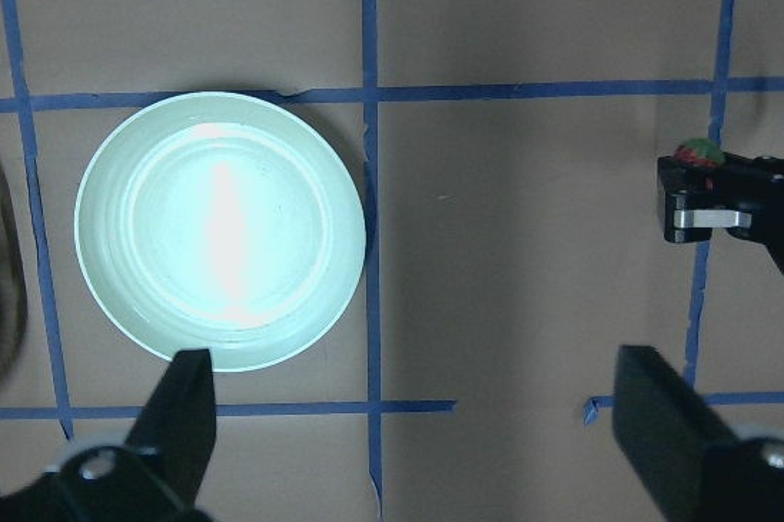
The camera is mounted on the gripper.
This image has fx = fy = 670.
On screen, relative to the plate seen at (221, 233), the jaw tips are lower.
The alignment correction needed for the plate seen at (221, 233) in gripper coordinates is 120 mm to the left and 47 mm down.
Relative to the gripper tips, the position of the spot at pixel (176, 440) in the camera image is lower.
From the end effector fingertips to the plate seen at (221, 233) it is 332 mm.
